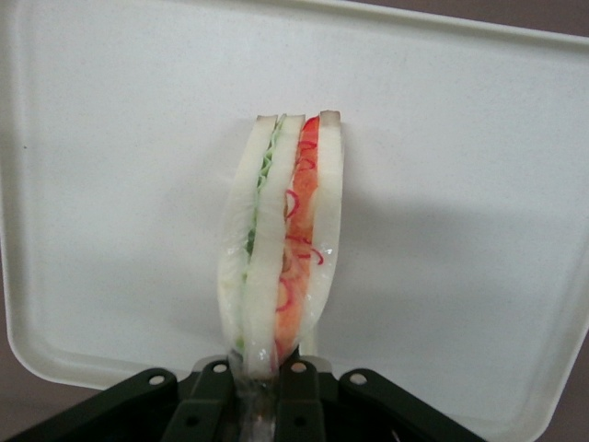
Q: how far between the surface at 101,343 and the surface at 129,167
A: 0.132 meters
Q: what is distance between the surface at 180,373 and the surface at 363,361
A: 0.133 meters
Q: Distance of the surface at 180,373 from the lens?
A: 0.260 meters
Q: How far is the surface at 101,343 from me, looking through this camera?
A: 0.258 meters
